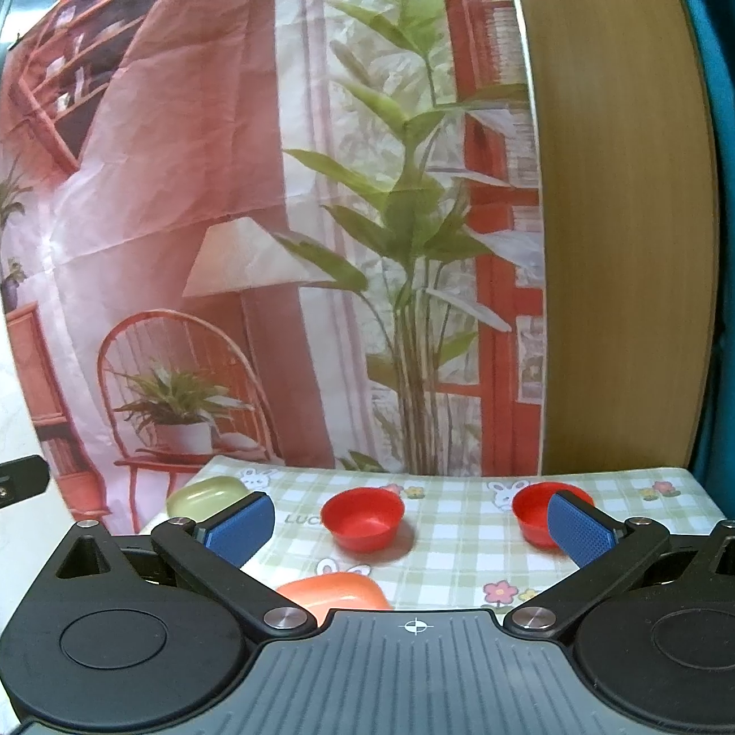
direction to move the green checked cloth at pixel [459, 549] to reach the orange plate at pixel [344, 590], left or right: left
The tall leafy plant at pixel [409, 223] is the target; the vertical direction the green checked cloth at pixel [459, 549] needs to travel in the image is up.
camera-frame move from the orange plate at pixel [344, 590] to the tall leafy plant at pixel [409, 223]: 77 mm to the right, 487 mm up and 137 mm forward
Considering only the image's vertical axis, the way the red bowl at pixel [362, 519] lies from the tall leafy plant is down.
